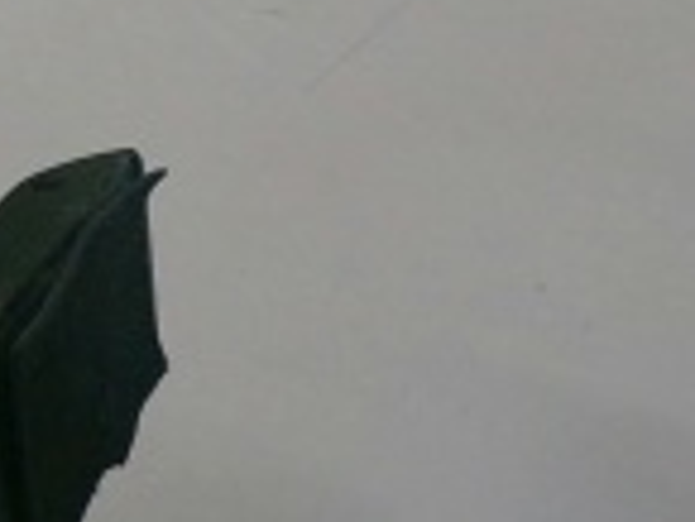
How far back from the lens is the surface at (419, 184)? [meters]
around 0.217 meters
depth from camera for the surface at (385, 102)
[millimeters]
around 242 millimeters
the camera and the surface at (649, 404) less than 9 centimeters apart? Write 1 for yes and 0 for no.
0
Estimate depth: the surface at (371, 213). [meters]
around 0.211 meters
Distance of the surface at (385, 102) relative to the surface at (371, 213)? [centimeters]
around 4.2 centimeters
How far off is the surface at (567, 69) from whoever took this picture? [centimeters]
around 24.8 centimeters
